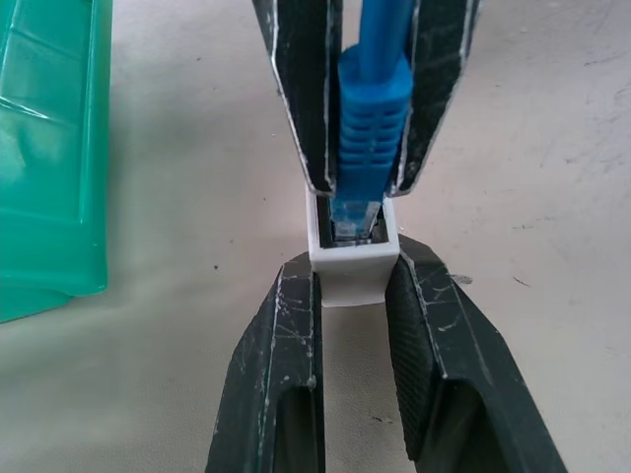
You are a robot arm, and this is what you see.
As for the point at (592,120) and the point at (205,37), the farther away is the point at (205,37).
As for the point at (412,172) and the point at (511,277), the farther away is the point at (511,277).
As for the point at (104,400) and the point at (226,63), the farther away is the point at (226,63).
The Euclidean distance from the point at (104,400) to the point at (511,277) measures 11 centimetres.
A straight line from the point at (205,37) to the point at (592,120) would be 15 centimetres long.
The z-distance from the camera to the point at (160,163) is 13 centimetres.
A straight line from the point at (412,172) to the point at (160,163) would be 10 centimetres long.
